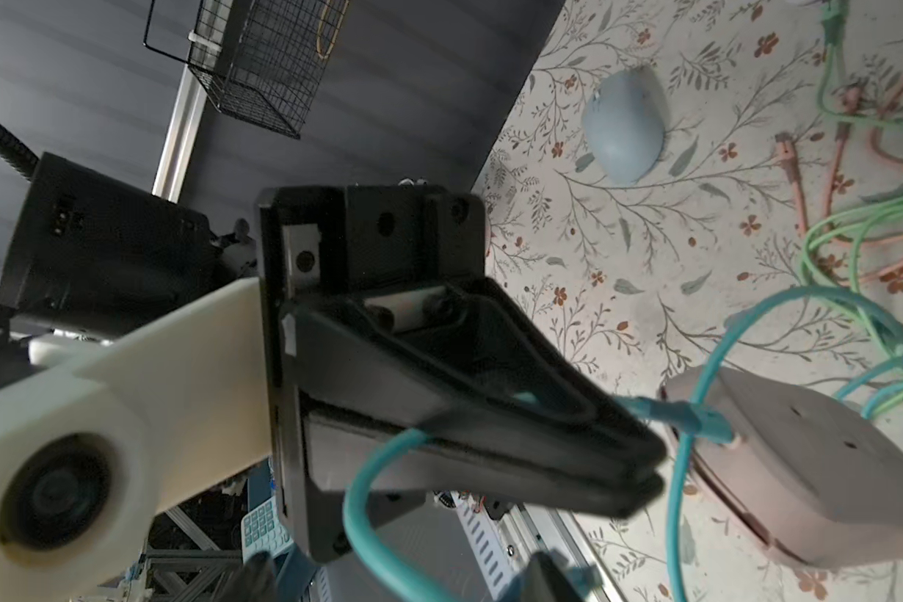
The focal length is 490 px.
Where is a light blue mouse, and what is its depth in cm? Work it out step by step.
Location: (624, 126)
Edge pixels: (616, 73), (631, 183)
Size in the image = sqrt((631 - 616)^2 + (183 - 73)^2) = 111 px
True size ≈ 10.2 cm
Depth = focal length * true size / size in the image = 490 * 10.2 / 111 = 45.0 cm
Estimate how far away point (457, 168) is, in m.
0.74
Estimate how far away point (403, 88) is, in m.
0.66
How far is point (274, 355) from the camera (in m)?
0.14
